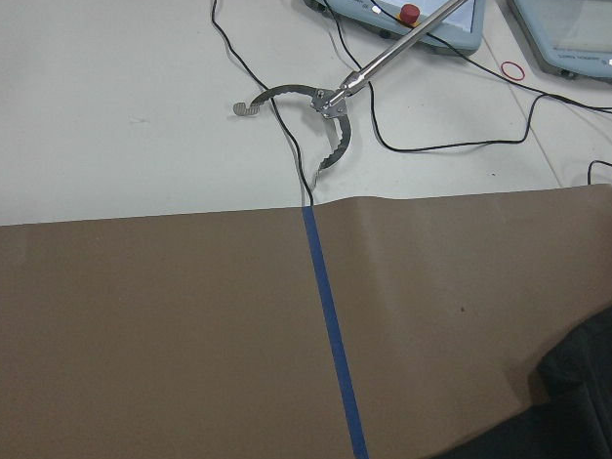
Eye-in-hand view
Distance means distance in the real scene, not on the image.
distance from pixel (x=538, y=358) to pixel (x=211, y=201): 365 mm
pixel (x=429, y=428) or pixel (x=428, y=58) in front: Pixel (x=429, y=428)
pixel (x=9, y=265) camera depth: 344 mm
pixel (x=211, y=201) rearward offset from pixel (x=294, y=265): 134 mm
